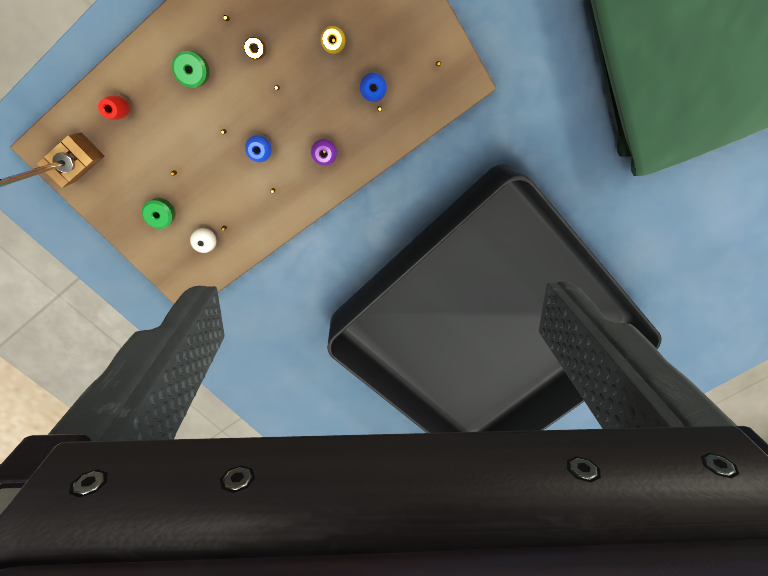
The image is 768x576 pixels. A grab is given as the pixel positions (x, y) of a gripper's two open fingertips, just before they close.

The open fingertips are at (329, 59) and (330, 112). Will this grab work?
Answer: No

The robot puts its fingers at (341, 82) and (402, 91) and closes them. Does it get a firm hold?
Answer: Yes

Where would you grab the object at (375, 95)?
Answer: [[344, 85], [400, 87]]

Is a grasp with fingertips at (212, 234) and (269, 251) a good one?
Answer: No

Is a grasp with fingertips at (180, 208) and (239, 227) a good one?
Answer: No

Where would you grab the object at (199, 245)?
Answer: [[184, 220], [227, 253]]

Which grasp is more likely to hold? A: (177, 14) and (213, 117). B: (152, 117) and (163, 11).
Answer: A

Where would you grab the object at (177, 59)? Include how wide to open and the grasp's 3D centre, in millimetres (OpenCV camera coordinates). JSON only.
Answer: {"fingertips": [[185, 33], [199, 102]], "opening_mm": 44, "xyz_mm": [-135, -154, 332]}

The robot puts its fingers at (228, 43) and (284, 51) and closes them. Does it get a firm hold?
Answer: Yes

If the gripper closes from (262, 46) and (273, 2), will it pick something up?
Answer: No

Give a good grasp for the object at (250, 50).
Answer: [[256, 18], [256, 74]]

